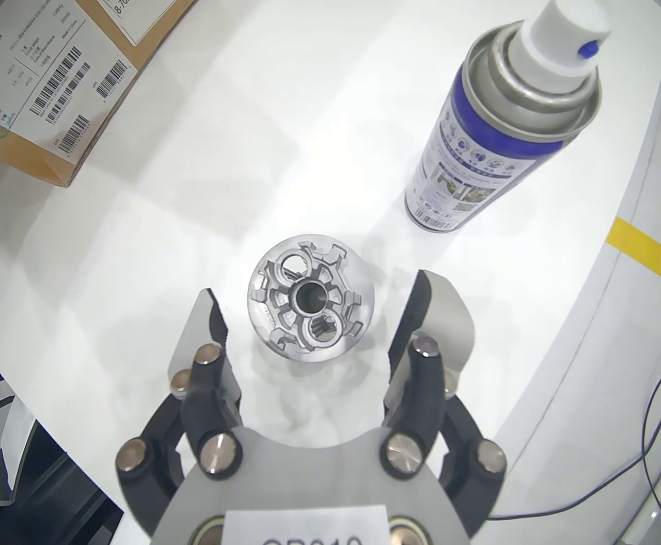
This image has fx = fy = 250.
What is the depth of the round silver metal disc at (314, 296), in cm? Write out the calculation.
Actual span ~ 5.4 cm
Opposite edges: (252, 323), (368, 274)
Span in pixels = sqrt((368 - 252)**2 + (323 - 274)**2) = 126 px
Distance = focal length * actual span / span in pixels = 250 * 5.4 / 126 = 10.7 cm
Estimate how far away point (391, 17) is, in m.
0.179
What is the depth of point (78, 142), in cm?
19.6
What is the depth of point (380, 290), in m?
0.162
